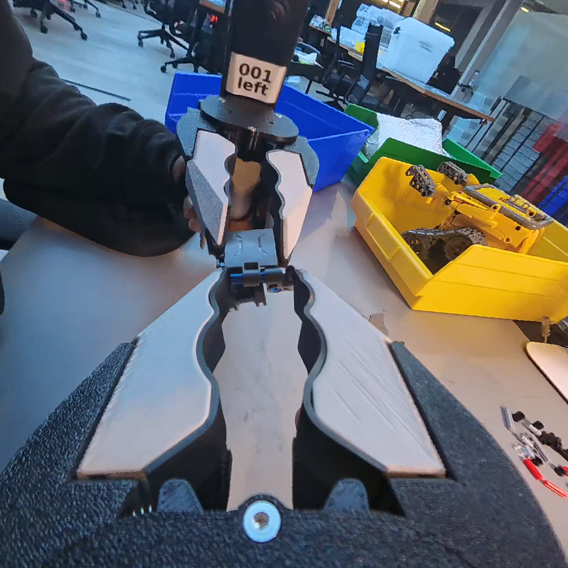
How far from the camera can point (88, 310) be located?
0.810 ft

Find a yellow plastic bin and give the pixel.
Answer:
[493, 281]

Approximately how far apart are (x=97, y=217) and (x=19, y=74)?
12.9 cm

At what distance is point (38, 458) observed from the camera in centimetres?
5.9

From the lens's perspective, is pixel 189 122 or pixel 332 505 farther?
pixel 189 122

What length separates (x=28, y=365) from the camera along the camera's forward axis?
0.200 m

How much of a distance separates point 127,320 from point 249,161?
5.97 inches

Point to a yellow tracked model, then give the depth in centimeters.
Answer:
[480, 207], 41.6 centimeters

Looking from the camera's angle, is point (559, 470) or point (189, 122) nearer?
point (189, 122)

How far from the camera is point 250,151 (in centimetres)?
24.1

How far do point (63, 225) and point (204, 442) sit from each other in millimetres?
318

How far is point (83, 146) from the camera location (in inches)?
11.94

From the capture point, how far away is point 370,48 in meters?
3.179

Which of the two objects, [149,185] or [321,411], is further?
[149,185]

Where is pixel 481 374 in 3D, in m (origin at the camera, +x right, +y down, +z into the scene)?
(0.202, 0.095, 0.354)

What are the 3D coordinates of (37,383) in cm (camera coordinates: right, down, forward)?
(-15.2, 6.1, 19.4)

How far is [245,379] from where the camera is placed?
0.249 meters

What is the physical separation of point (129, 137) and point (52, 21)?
193.33 inches

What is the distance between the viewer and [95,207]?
317 millimetres
